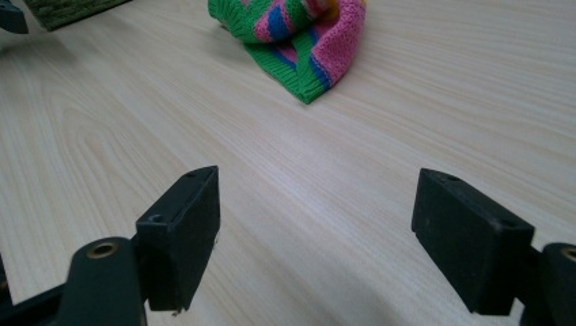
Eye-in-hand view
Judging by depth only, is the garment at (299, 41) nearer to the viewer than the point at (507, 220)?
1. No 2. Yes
1
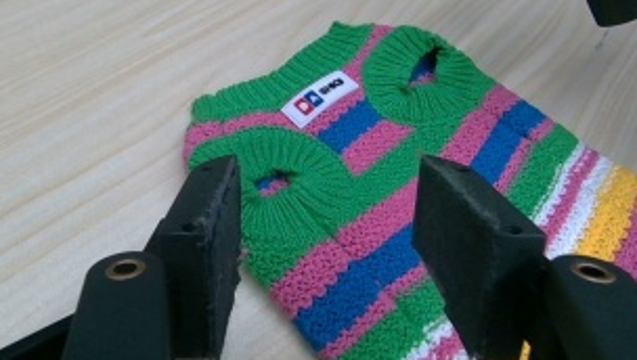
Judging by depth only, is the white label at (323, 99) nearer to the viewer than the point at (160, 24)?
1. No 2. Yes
2
